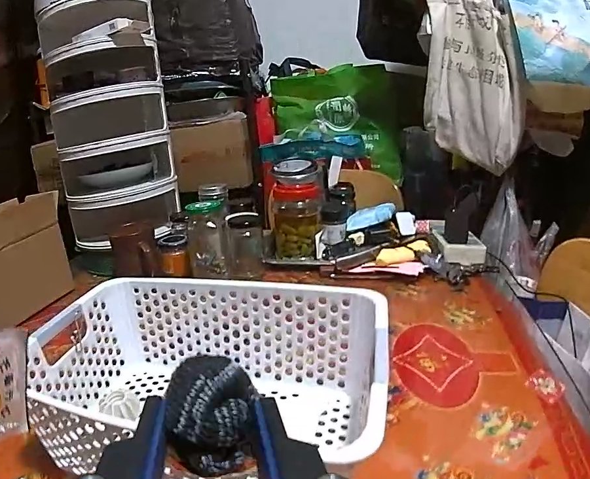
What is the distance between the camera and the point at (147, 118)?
Around 71.9 centimetres.

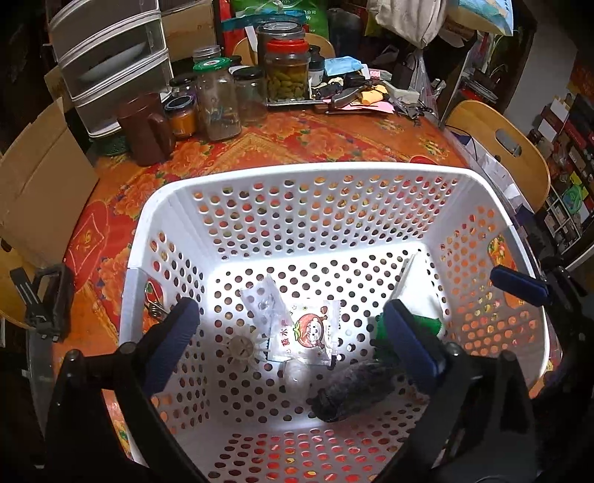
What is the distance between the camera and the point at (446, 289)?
Around 22.2 centimetres.

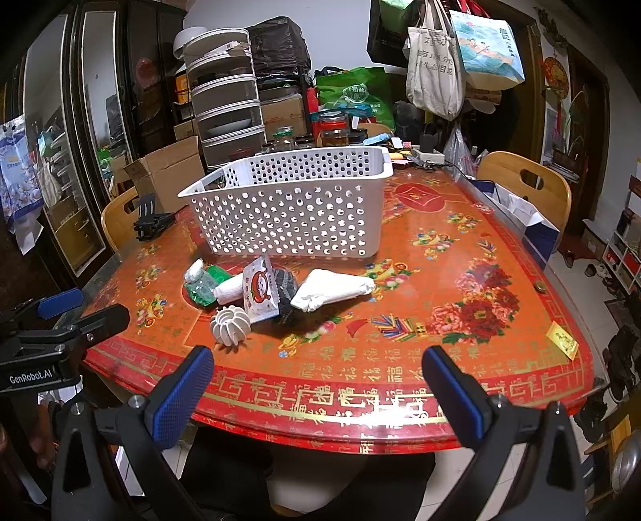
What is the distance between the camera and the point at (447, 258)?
Around 32.2 centimetres.

